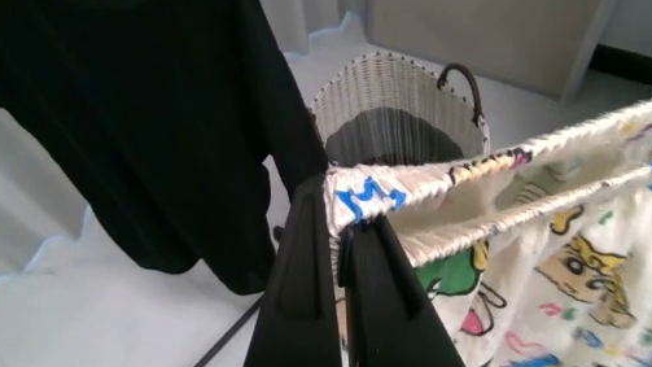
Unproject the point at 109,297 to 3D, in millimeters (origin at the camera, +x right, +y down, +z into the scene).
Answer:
(-631, 333, 1177)

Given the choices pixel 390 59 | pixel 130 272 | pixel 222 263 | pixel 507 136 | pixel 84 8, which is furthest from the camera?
pixel 507 136

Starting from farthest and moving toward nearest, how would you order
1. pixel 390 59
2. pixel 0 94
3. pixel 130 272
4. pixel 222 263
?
pixel 130 272
pixel 390 59
pixel 222 263
pixel 0 94

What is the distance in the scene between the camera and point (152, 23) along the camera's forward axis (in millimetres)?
371

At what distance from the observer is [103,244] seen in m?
1.29

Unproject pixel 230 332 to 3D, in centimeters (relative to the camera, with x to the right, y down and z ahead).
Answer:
(-25.1, 39.1, 108.0)

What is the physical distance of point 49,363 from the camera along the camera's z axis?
107.0cm

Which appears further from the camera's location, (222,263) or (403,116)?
(403,116)

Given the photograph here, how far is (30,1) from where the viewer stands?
344mm

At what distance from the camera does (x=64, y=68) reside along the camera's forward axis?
0.40 meters

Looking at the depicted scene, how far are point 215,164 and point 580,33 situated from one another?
1288 mm

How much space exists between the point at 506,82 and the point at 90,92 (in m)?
1.47

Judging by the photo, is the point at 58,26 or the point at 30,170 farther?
the point at 30,170

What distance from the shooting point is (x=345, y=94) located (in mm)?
1046

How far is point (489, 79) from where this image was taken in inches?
62.33

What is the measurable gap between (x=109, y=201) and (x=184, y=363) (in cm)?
61.0

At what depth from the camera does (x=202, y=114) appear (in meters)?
0.46

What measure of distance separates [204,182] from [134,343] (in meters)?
0.79

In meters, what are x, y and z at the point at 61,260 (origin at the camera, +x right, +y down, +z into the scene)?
(-0.836, 0.242, 1.269)

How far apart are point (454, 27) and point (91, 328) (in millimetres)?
1531

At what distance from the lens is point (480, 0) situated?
4.781 ft

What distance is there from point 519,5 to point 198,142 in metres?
1.29

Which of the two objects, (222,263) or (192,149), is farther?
(222,263)
